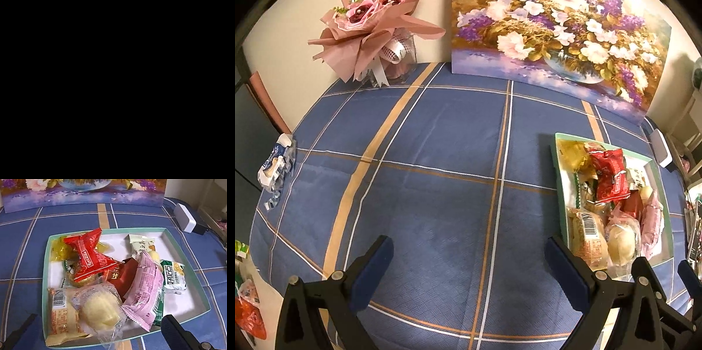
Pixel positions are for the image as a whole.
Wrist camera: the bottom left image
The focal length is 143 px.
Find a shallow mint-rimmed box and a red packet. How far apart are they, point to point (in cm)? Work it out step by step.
Shallow mint-rimmed box: at (183, 259), depth ≈ 28.1 cm
Red packet: at (91, 257), depth ≈ 22.2 cm
Gap in the image plane ≈ 20.3 cm
Depth gap = 28.1 − 22.2 = 5.9 cm
Total distance = √(gap in the image plane² + depth gap²) = √(20.3² + 5.9²) = 21.1 cm
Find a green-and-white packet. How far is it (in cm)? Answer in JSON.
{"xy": [174, 277], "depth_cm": 24.5}
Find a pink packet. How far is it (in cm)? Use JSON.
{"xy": [144, 285], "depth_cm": 18.4}
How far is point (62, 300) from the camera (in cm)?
20.0
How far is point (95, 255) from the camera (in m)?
0.22
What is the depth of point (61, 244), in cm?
26.0
